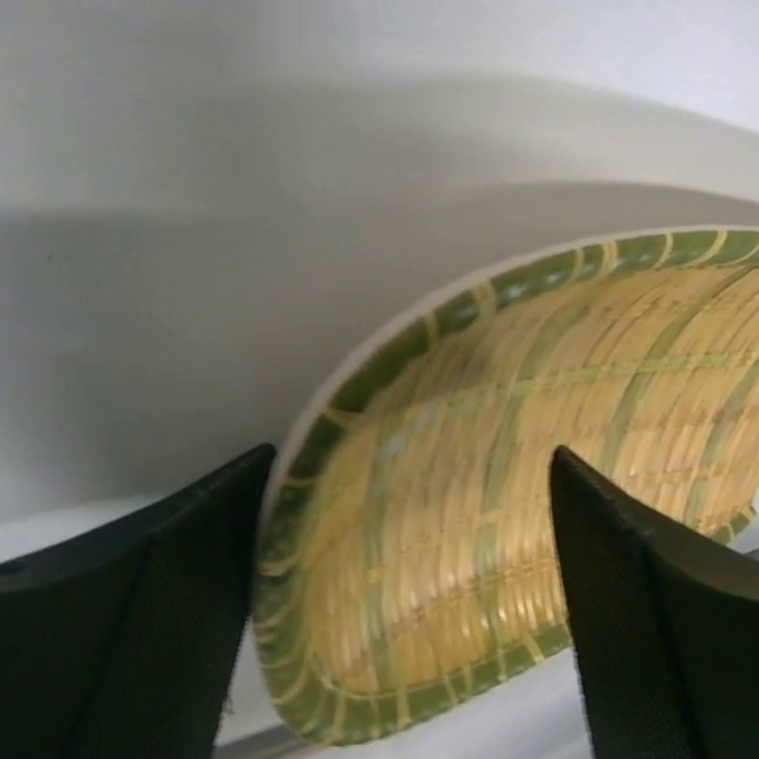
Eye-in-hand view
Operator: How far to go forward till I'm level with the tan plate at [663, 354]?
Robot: About 0.042 m
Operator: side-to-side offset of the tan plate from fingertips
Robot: Right: 0.073 m
